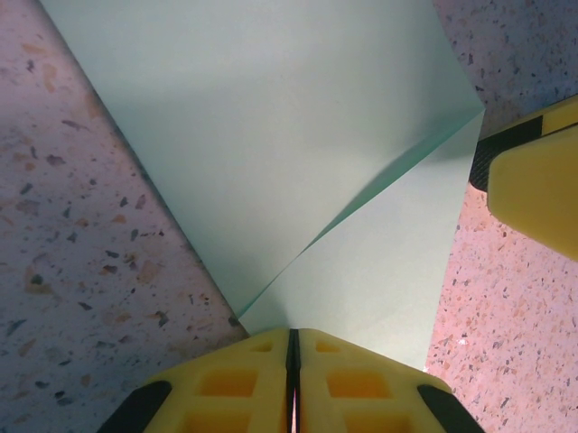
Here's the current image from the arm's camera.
Q: How far is point (410,75) to point (504,130) (meters)? Leave out the unit.
A: 0.04
Q: closest to cam between point (293,56) and point (463,332)?
A: point (293,56)
Q: Hey, which is nearer the camera, point (410,75) or point (115,365)?
A: point (115,365)
Q: Please give distance of point (463,332) from point (338,257). (Unit: meters) Leave out the unit.
A: 0.07
Q: If you measured straight from point (293,56) to point (115,365) with a ruler, what would you get (meters)? Leave out the unit.
A: 0.08
